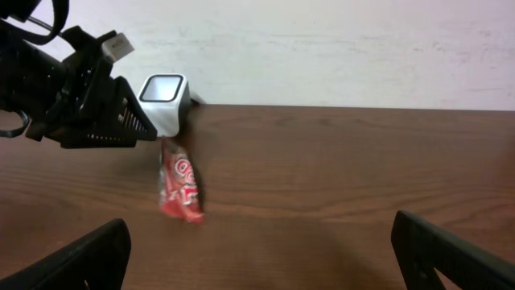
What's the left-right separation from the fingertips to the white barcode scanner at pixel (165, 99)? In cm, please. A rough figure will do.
17 cm to the left

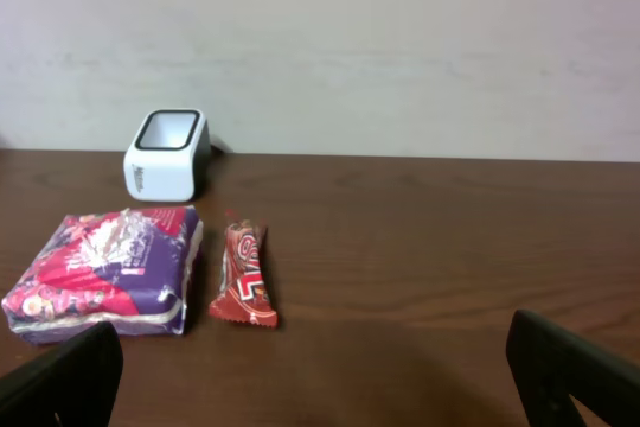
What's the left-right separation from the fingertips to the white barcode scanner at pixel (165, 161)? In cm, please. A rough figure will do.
17 cm to the left

